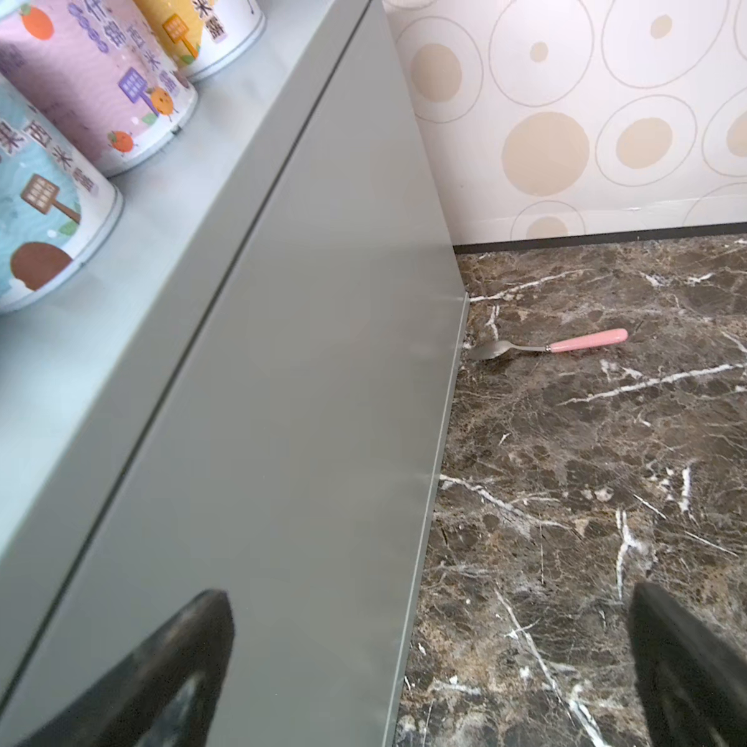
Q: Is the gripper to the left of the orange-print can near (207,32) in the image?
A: no
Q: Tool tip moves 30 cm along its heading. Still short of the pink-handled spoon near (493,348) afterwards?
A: yes
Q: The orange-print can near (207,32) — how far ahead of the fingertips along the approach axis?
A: 22.0 cm
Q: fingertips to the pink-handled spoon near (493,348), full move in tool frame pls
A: right by 8.4 cm, down by 12.0 cm, forward by 40.3 cm
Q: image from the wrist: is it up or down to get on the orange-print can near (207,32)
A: up
